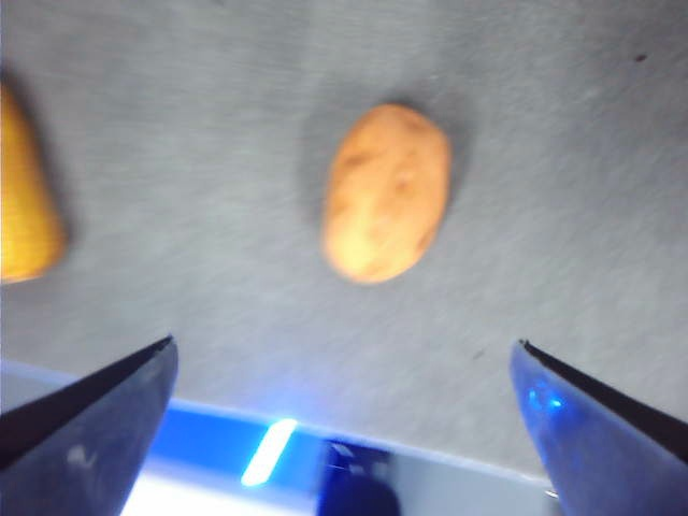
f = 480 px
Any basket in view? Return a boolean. false
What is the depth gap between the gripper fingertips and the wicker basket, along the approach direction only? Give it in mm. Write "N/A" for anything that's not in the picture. N/A
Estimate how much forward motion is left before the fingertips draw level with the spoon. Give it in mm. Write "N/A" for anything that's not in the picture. N/A
